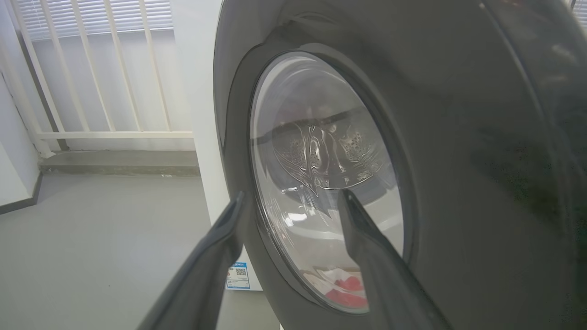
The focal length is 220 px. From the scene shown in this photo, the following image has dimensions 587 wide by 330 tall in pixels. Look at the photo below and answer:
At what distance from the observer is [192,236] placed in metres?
0.832

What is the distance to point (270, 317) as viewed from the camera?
58.5cm
